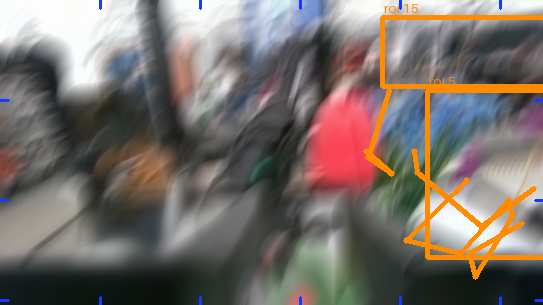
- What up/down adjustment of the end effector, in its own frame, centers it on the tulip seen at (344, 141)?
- You need 19 mm up.
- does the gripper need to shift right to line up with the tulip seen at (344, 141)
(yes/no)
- yes
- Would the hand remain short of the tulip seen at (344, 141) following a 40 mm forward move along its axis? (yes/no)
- no
